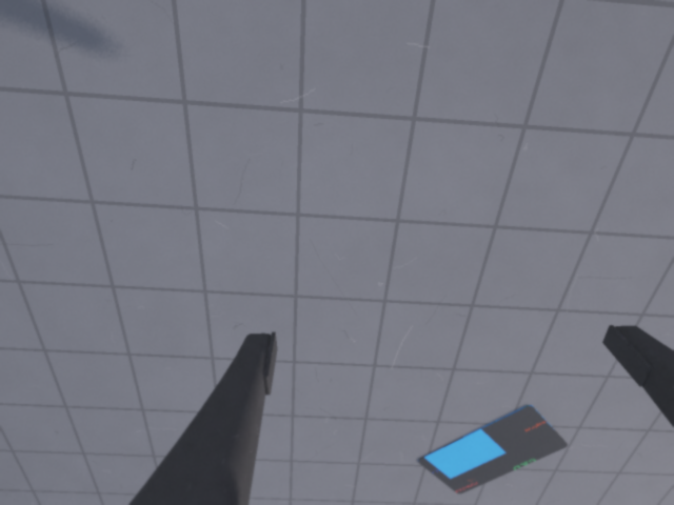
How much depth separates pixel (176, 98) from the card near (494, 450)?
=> 11.2 cm
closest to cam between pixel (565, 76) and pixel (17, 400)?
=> pixel (565, 76)
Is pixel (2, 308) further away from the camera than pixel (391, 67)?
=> yes
